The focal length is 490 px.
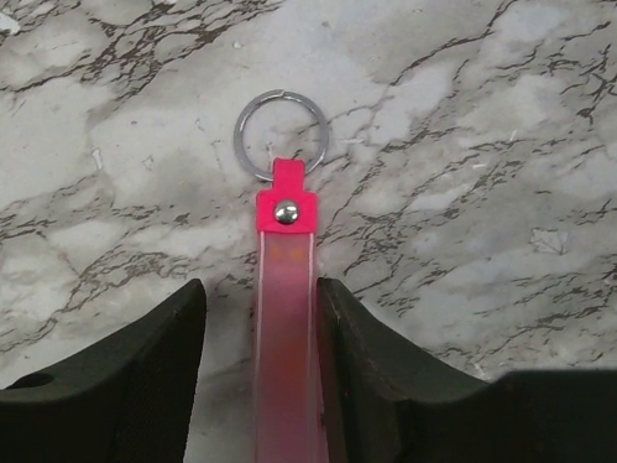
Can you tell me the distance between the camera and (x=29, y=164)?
0.15 meters

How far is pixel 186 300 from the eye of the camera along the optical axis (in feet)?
0.39

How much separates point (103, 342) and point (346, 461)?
5.1cm

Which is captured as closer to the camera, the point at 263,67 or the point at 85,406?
the point at 85,406

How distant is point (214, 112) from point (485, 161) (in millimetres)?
89

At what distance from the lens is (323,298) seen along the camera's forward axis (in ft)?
0.42

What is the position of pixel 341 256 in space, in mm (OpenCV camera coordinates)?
(10, 8, 155)

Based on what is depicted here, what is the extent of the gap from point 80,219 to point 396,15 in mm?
123

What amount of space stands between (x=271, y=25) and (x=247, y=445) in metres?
0.14

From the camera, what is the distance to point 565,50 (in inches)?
6.33

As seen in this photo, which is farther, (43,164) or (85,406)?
(43,164)

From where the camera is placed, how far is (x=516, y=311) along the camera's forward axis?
155 mm

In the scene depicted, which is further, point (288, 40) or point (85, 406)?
point (288, 40)

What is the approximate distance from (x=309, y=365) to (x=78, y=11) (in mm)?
140

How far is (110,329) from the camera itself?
152 mm

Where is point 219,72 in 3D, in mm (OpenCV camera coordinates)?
(-29, -52, 158)

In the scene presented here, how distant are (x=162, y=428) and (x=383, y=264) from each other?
0.09 metres

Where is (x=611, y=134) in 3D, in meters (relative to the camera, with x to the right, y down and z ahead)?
(0.097, -0.031, 0.159)

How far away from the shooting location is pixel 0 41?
0.517 feet

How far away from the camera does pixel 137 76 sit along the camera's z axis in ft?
0.52

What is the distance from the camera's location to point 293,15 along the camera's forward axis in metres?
0.16
